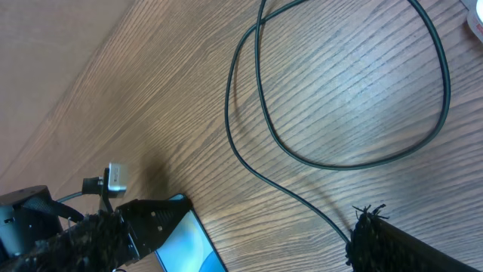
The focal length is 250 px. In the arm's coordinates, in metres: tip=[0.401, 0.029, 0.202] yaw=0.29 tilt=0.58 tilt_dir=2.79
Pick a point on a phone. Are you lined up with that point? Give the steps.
Phone: pixel (186, 254)
Spot straight below the gripper: (326, 150)
Error right in the image ≈ -0.198 m
Error up in the image ≈ -0.179 m
Image right, in the arm's axes = (cos(yaw), sin(yaw)) = (cos(0.29), sin(0.29)) = (0.958, 0.286)
Image up, in the arm's axes = (-sin(yaw), cos(yaw)) = (-0.286, 0.958)
Move = error right * image right + error up * image up = -0.198 * (0.958, 0.286) + (-0.179) * (-0.286, 0.958) = (-0.138, -0.228) m
Target = tip + move = (0.401, 0.029) + (-0.138, -0.228) = (0.263, -0.199) m
Distance to move = sqrt((-0.138)^2 + (-0.228)^2) = 0.267 m
Lined up (within 0.02 m)? 0.267 >= 0.02, so no
